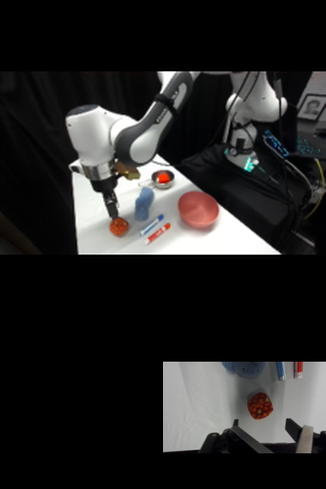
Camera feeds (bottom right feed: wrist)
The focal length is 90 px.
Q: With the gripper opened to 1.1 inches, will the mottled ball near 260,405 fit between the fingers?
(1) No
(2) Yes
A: (1) No
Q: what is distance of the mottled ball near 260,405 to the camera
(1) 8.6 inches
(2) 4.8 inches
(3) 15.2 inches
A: (1) 8.6 inches
